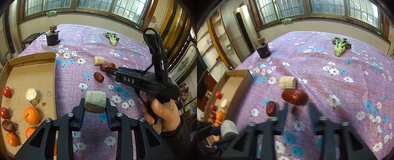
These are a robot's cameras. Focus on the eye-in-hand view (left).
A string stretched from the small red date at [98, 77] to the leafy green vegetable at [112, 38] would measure 30.5 centimeters.
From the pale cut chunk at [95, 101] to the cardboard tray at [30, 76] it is 19.7 centimeters.
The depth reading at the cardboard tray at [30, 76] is 16.0 centimeters.
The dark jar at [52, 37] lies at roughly 24.5 centimeters from the camera.
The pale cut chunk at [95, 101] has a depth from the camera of 9.9 centimeters.
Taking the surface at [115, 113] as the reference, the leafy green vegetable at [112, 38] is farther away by 29.7 centimeters.
